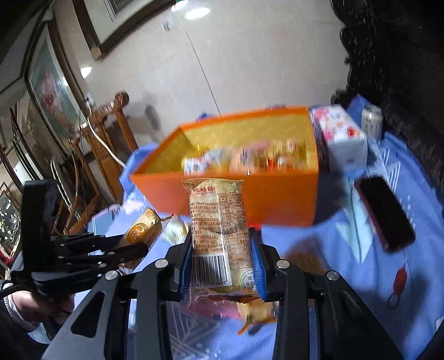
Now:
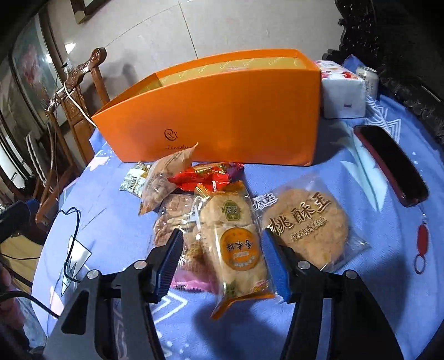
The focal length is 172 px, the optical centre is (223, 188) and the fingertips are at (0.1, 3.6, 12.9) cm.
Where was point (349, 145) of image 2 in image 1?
[346, 205]
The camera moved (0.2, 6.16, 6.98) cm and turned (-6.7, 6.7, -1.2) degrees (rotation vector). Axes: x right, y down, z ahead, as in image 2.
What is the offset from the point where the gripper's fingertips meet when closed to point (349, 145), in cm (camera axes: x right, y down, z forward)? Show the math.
Same point in image 1: (346, 205)
Lens distortion: too large to triangulate
Depth ≈ 17.7 cm
Right of the camera ≈ 16.8 cm
Down from the camera ≈ -5.7 cm
From the fingertips = (right, down, depth) − fingertips = (16.8, -5.7, 17.7) − (0.1, 3.6, 12.9) = (16.7, -9.3, 4.8) cm
Between the fingers? no
